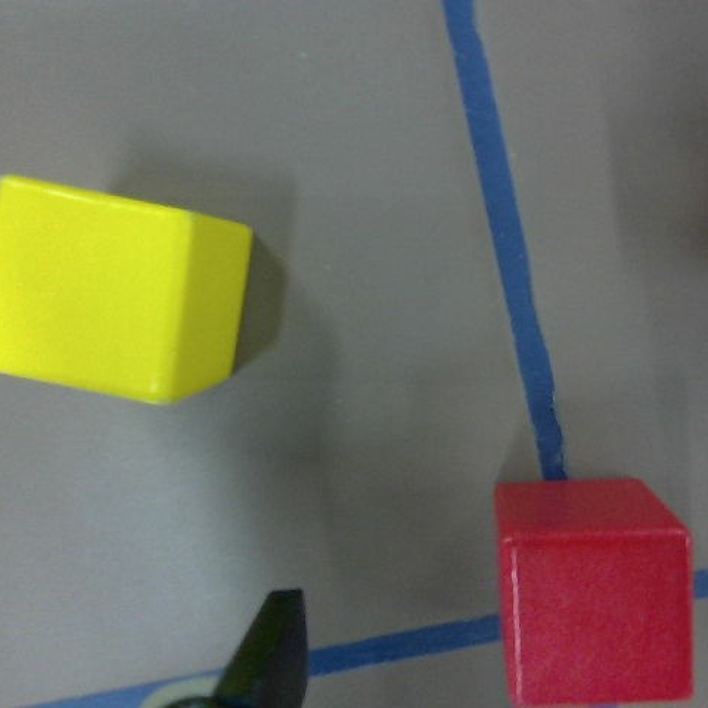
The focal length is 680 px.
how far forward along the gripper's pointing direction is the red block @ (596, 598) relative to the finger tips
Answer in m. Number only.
0.017
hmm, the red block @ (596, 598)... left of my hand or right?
right
